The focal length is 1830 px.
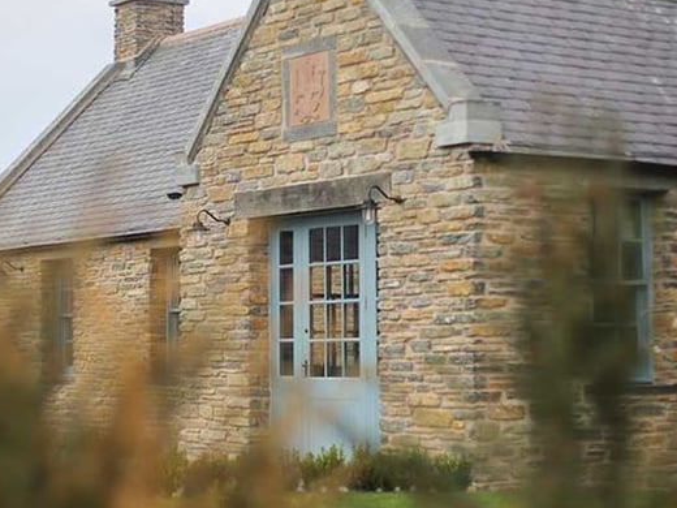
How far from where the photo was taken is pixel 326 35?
17327mm

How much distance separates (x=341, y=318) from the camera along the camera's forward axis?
17.3 metres

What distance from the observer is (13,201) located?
27167 mm

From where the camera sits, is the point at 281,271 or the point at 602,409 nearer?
the point at 602,409

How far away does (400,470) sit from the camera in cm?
1441

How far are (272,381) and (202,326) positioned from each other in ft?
48.2

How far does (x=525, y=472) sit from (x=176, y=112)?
2230 cm

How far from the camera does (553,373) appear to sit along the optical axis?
10.5ft

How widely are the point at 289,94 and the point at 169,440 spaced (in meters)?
14.7

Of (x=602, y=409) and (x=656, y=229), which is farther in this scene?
(x=656, y=229)

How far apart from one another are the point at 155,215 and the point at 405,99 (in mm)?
6652

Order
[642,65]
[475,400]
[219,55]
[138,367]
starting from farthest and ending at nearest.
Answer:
[219,55] > [642,65] > [475,400] > [138,367]

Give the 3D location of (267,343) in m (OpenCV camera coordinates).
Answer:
(-0.66, 0.83, 17.01)

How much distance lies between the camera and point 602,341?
3154mm

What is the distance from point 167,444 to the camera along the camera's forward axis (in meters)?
3.22

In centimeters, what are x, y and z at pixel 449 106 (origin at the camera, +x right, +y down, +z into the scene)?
(95, -126, 1565)

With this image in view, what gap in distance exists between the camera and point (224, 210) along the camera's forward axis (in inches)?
732

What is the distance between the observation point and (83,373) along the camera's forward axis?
3.65 m

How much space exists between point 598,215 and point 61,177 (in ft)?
78.0

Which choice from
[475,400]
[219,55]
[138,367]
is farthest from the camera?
[219,55]

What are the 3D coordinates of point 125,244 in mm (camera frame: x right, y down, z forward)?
(-2630, -121, 22592)

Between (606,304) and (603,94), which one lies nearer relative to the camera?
(606,304)

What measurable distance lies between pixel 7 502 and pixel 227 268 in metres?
15.5
